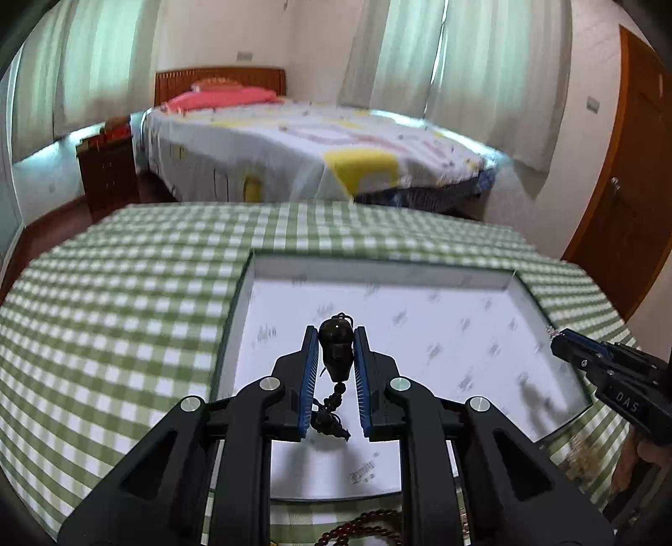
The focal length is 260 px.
Prompt: whats closer to the camera the dark beaded pendant @ (334,349) or the bed @ (314,147)
Response: The dark beaded pendant

Prompt: whats closer to the camera the point at (452,117) or the point at (434,266)
Response: The point at (434,266)

Prompt: whats closer to the camera the point at (293,120) or the point at (523,296)
Response: The point at (523,296)

Prompt: whats closer to the camera the point at (531,143) or the white tray @ (378,271)
Response: The white tray @ (378,271)

Prompt: whats closer to the camera the point at (520,278) or the point at (356,151)
Response: The point at (520,278)

Prompt: Estimate the true distance between the white tray @ (378,271) and the point at (356,151). In inches, please. Don't use digits.
Response: Thirteen inches

